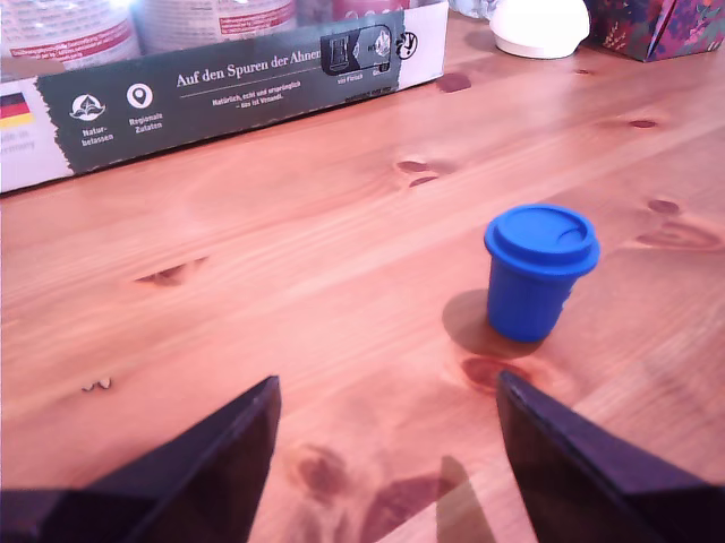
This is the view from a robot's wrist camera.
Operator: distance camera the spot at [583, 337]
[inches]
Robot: 7.3in
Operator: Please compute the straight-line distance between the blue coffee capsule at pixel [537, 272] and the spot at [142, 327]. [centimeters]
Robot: 13.7cm
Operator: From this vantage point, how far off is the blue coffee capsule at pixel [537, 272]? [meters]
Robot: 0.156m
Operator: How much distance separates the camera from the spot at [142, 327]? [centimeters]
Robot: 18.7cm
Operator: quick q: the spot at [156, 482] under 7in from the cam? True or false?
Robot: true
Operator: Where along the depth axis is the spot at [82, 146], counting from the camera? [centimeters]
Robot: 25.7cm
